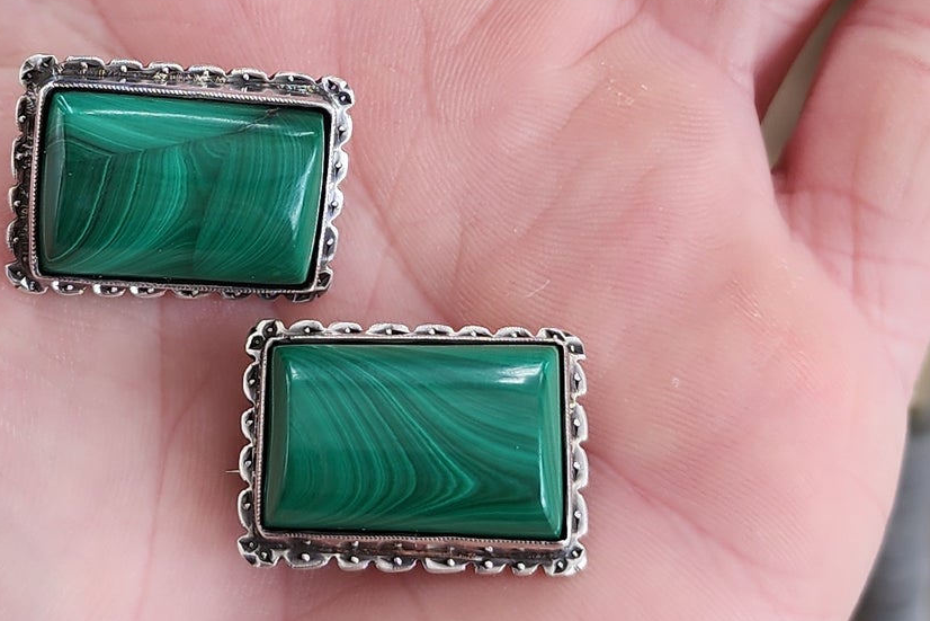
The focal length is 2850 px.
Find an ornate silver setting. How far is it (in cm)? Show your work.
Location: (405, 541)
Endpoints: (239, 475), (587, 475)
Size in the image = 587 - 239 = 348 px
Actual size: about 2.8 cm
Distance = focal length * actual size / size in the image = 2850 * 2.8 / 348 = 22.9 cm
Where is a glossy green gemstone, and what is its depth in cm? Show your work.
Location: (417, 440)
Endpoints: (262, 429), (563, 447)
Size in the image = sqrt((563 - 262)^2 + (447 - 429)^2) = 302 px
Actual size: about 2.4 cm
Distance = focal length * actual size / size in the image = 2850 * 2.4 / 302 = 22.6 cm
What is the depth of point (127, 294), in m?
0.24
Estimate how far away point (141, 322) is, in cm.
24.0
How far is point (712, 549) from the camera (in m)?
0.23
